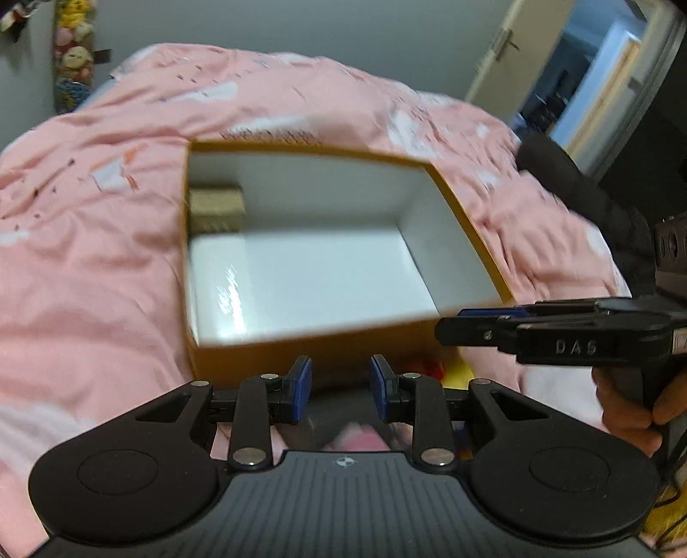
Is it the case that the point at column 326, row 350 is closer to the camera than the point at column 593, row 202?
Yes
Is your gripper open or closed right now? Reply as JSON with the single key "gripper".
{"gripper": "open"}
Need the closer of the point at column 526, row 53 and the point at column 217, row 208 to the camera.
The point at column 217, row 208 is closer.
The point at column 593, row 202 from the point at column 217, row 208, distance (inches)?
Estimated: 27.8 inches.
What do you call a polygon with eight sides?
A polygon with eight sides is called an octagon.
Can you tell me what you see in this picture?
An open box with a white interior and a small yellowish block inside sits on a bed with pink bedding, with my black gripper in front and a hand holding another black gripper marked 'DAS' on the right.
